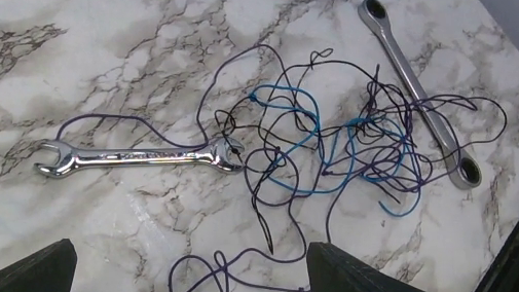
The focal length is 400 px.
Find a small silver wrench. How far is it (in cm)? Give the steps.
Position in the image: (461, 167)
Edge pixels: (363, 1), (473, 187)
Apparent size = sqrt((473 - 363)^2 + (187 - 1)^2) = 216 px
Physical size ≈ 22.8 cm
Distance = focal length * physical size / apparent size = 400 * 22.8 / 216 = 42.2 cm
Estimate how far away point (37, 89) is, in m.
0.270
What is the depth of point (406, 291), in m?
0.096
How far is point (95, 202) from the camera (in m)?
0.262
